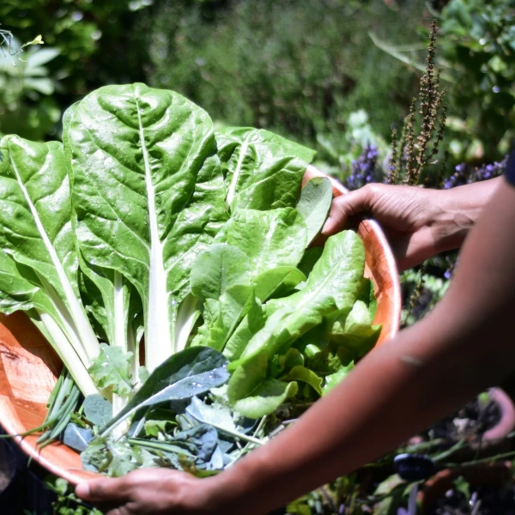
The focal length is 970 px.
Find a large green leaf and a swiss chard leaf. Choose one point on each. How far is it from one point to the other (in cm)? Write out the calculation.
Large green leaf: at (146, 195), depth ~ 109.5 cm
Swiss chard leaf: at (261, 168), depth ~ 110.2 cm
Difference across the image ~ 13.3 cm
Depth difference = 110.2 - 109.5 = 0.7 cm
Distance = sqrt(difference across the image**2 + depth difference**2) = sqrt(13.3**2 + 0.7**2) = 13.3 cm
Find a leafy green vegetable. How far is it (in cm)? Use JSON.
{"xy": [177, 381], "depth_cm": 97.3}
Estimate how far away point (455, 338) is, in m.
0.754
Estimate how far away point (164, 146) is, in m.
1.103
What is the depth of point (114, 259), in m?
1.066
